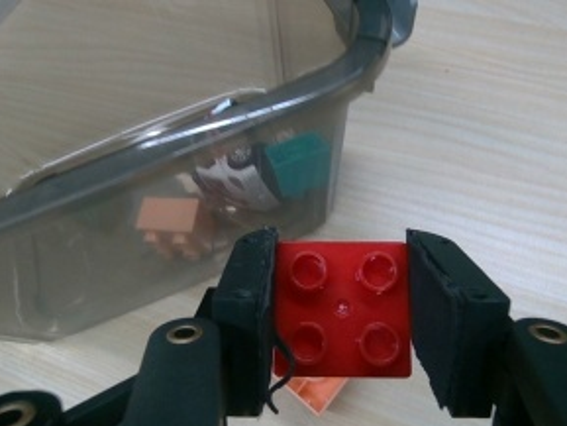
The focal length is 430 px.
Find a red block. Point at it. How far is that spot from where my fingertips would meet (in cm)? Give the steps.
Where the fingertips would meet: pixel (338, 260), depth ≈ 11.2 cm
Red block: pixel (342, 299), depth ≈ 10.0 cm
Ahead = object depth - fingertip depth = 10.0 - 11.2 = -1.2 cm
Right of the fingertips ≈ 0.0 cm
Down from the fingertips ≈ 0.8 cm
Straight-line distance = √(ahead² + right² + down²) = √((-1.2)² + 0.0² + 0.8²) = 1.4 cm
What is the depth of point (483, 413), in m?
0.078
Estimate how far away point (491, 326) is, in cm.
7.3
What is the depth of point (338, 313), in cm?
9.9
